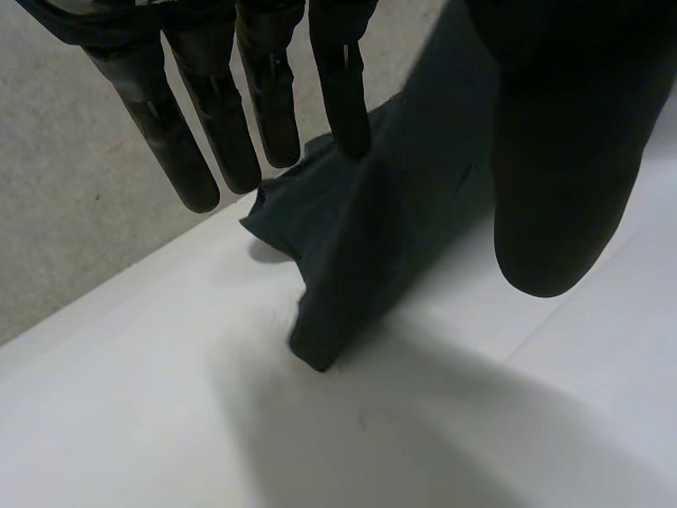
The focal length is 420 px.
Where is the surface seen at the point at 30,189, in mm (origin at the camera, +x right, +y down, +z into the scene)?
(-387, -85, 514)

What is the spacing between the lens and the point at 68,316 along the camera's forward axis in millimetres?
500

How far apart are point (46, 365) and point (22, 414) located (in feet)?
0.264

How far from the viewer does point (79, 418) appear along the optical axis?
0.270m

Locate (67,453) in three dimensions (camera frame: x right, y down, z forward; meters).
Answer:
(-0.160, 0.115, 0.241)

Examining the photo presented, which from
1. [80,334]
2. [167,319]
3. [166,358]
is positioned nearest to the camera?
[166,358]

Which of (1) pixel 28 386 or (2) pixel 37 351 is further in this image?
(2) pixel 37 351

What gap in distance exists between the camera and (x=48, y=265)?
0.539 m

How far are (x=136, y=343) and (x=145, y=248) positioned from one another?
29.3cm

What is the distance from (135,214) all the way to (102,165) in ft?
0.246

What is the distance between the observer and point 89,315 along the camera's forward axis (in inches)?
18.36

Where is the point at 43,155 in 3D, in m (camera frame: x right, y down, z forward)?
(-0.369, -0.128, 0.514)

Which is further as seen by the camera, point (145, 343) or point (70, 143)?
point (70, 143)

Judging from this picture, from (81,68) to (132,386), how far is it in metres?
0.443

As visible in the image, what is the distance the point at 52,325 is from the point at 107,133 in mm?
253

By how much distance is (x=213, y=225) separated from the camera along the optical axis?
56.3cm

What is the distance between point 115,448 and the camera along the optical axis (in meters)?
0.227

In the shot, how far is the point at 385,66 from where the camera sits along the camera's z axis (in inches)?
28.21

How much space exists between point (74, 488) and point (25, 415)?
5.47 inches

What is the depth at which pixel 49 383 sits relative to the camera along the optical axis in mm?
342

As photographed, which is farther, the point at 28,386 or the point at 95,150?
the point at 95,150

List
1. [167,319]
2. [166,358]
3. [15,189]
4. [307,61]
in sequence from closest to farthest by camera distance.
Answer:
1. [166,358]
2. [167,319]
3. [15,189]
4. [307,61]

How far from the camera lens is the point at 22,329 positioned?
54.0 cm
